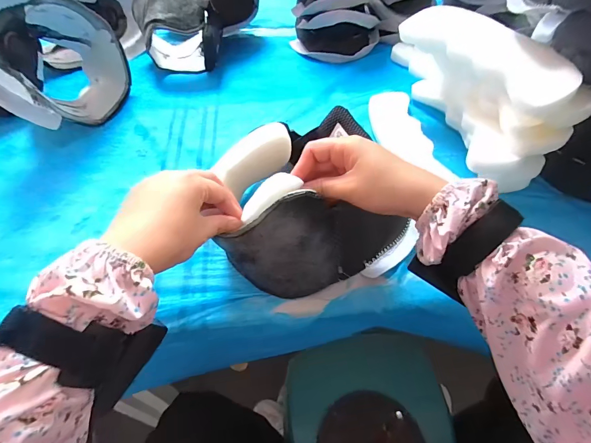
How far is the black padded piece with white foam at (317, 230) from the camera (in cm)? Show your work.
Endpoints: (259, 289), (408, 218)
True size ≈ 18.4 cm
Apparent size = √((408 − 259)² + (289 − 218)²) = 165 px
Focal length ≈ 350 px
Depth = focal length × true size / apparent size = 350 × 18.4 / 165 = 39.0 cm
